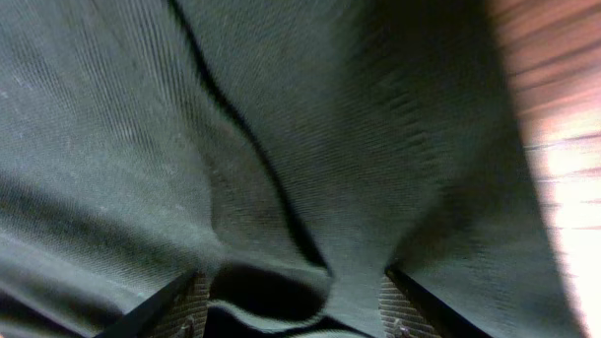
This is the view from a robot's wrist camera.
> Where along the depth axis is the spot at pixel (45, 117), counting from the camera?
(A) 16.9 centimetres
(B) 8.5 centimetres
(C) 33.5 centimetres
B
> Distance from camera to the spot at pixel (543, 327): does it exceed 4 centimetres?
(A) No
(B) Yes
B
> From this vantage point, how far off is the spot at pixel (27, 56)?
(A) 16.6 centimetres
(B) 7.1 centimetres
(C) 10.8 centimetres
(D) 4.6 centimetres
B
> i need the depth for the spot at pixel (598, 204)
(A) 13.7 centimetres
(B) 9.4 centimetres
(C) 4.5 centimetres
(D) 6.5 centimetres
D
